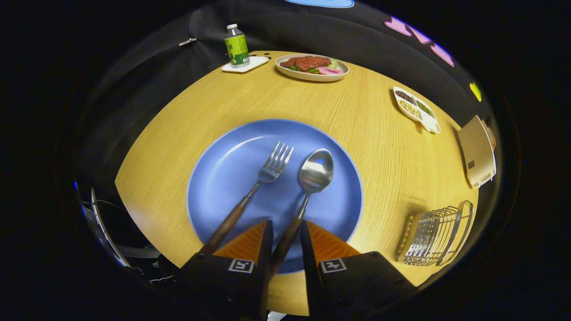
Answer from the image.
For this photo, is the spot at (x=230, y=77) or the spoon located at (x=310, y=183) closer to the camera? the spoon located at (x=310, y=183)
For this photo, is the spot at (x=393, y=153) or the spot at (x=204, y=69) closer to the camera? the spot at (x=393, y=153)
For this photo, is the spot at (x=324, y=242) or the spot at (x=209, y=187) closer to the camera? the spot at (x=324, y=242)
